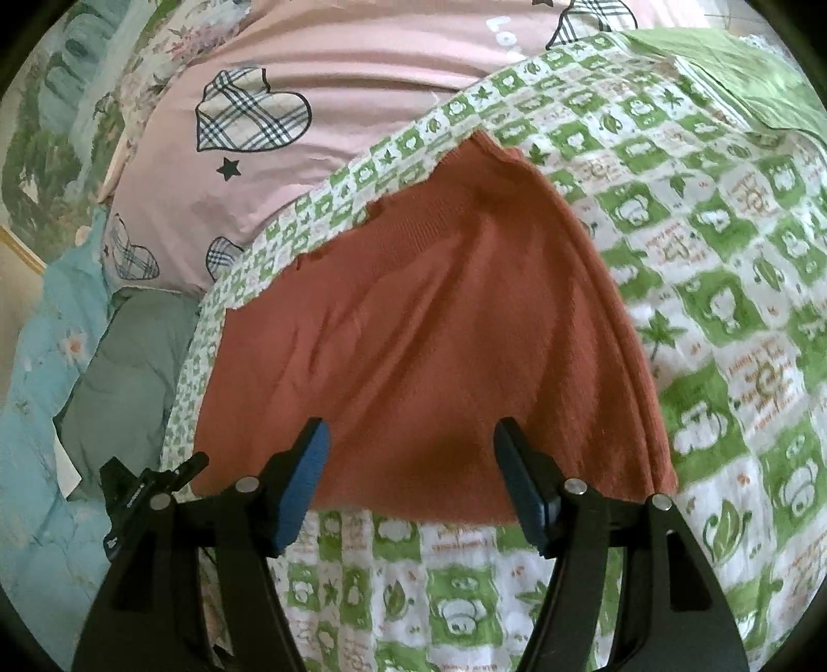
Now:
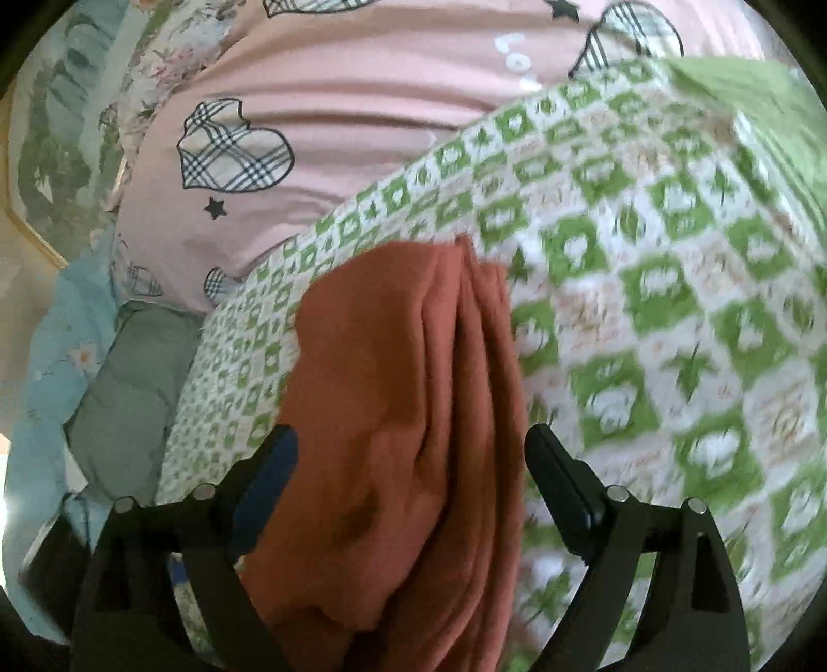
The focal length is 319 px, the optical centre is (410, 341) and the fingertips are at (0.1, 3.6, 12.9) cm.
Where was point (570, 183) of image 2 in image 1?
[562, 106]
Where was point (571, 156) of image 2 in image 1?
[559, 93]
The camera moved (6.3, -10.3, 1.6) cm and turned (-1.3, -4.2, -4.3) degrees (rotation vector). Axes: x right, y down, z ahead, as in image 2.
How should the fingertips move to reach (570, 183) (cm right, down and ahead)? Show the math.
Match in image 1: (562, 106)
Lens distortion: too large to triangulate
Depth ≈ 18.2 cm
Right of the camera ≈ 11.2 cm
Down from the camera ≈ -11.0 cm
From the fingertips = (right, down, depth) - fingertips = (11.2, -11.0, 18.2) - (0.1, 3.6, 12.9) = (11.1, -14.6, 5.3) cm
If I closed now, would that point be between the fingertips? no
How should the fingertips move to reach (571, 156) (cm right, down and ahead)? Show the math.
Match in image 1: (559, 93)
Lens distortion: too large to triangulate
Depth ≈ 19.2 cm
Right of the camera ≈ 12.4 cm
Down from the camera ≈ -14.2 cm
From the fingertips = (right, down, depth) - fingertips = (12.4, -14.2, 19.2) - (0.1, 3.6, 12.9) = (12.3, -17.8, 6.3) cm
If I closed now, would that point be between the fingertips? no
